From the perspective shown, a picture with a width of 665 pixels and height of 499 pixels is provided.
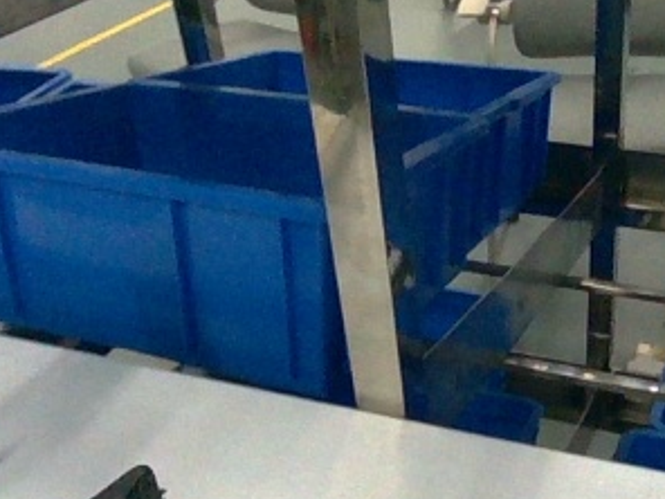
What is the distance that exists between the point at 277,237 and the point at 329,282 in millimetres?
51

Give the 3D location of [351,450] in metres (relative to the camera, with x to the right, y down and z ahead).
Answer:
(0.013, 0.133, 0.590)

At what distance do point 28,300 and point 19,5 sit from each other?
1.525 ft

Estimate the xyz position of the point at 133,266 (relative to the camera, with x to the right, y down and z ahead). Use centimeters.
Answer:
(-16.0, 1.6, 77.3)

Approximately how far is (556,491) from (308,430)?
0.565 ft

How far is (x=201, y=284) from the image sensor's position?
74.2cm

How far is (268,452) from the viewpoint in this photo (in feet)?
1.97

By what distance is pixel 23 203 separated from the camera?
2.650 ft

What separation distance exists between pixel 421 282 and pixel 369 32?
0.40 metres

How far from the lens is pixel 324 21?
1.578 feet

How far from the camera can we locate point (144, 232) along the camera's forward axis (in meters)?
0.75

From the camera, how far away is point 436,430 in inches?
23.27

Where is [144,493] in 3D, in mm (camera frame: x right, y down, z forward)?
(-19, 25, 94)

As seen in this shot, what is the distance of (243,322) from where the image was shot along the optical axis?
73.6cm

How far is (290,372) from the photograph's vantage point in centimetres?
73.2

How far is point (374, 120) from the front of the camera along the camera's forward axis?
1.656 feet

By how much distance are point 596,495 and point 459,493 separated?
0.274ft
